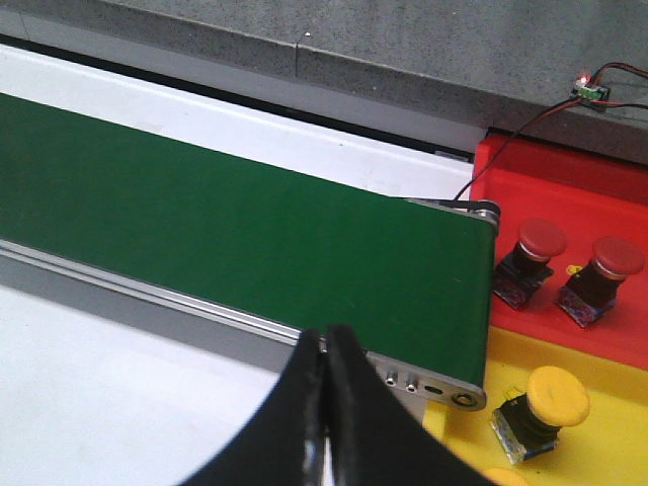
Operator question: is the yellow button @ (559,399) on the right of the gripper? yes
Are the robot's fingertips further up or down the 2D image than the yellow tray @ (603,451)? In the 2D image, the robot's fingertips appear further up.
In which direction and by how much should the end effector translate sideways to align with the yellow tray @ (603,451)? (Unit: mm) Best guess: 197 mm to the right.
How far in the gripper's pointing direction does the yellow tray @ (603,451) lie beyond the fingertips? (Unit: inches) 7 in ahead.
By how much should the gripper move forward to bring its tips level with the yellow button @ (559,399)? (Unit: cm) Looks like 15 cm.
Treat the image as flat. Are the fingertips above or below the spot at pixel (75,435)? The fingertips appear above the spot at pixel (75,435) in the image.
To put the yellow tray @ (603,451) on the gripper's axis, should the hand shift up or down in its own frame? It's down in the gripper's frame.
